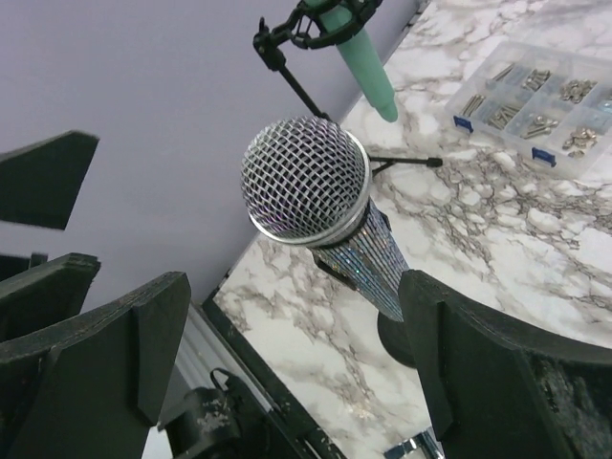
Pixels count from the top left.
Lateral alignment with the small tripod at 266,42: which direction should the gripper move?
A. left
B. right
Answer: A
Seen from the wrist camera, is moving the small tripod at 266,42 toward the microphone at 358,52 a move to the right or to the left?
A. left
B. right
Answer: B
